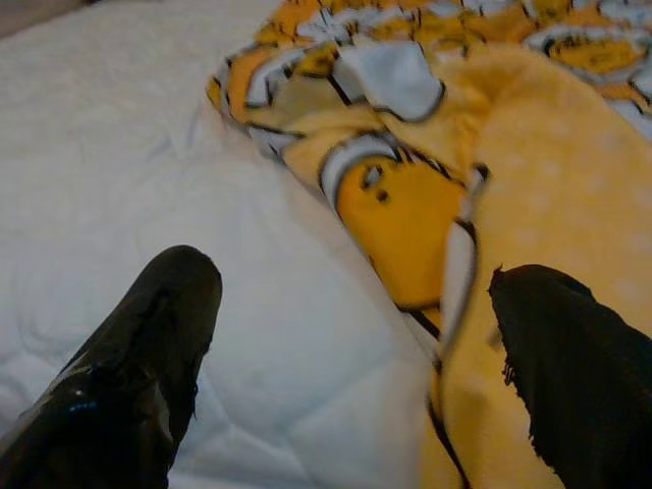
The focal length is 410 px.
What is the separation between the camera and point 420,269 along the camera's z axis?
263 millimetres

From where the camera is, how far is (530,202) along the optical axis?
0.763ft

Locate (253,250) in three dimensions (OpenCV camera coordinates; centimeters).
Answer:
(-5.9, 0.6, 33.6)

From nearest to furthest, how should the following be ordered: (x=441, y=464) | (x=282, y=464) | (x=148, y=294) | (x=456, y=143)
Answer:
1. (x=148, y=294)
2. (x=441, y=464)
3. (x=282, y=464)
4. (x=456, y=143)

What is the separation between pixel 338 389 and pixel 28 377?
0.229m

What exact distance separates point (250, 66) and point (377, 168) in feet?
0.691

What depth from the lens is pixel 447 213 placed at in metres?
0.289

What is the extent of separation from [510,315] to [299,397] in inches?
7.48

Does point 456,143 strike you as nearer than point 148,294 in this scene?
No

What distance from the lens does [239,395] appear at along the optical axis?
0.870 feet

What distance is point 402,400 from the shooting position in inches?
9.63

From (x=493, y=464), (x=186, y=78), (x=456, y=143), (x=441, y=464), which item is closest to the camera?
(x=493, y=464)

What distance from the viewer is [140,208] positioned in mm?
397

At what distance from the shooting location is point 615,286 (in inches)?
7.40

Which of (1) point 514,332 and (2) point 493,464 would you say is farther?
(2) point 493,464

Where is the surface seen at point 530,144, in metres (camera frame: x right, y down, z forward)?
(0.130, -0.063, 0.263)

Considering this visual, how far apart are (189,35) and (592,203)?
0.842 metres

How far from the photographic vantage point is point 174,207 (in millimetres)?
391

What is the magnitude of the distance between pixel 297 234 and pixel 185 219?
111 mm

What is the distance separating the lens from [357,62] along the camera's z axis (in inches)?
14.36

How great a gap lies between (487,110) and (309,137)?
0.161m

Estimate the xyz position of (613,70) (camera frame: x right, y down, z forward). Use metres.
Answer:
(0.323, -0.194, 0.464)

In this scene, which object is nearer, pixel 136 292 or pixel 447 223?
pixel 136 292
